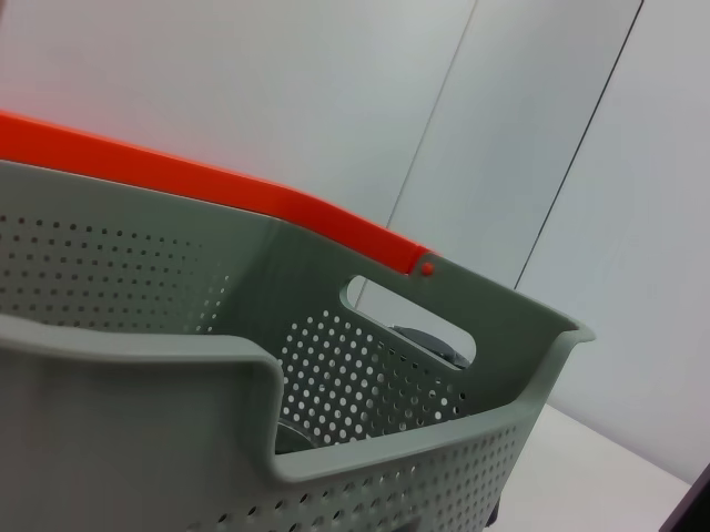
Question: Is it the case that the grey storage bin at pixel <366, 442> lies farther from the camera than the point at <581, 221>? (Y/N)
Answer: N

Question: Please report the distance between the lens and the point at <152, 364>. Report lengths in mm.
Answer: 132 mm

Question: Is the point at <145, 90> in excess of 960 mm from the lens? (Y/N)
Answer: N

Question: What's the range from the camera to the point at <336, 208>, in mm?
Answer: 490 mm

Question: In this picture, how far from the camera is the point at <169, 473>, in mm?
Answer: 157 mm

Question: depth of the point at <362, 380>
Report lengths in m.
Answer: 0.465 m

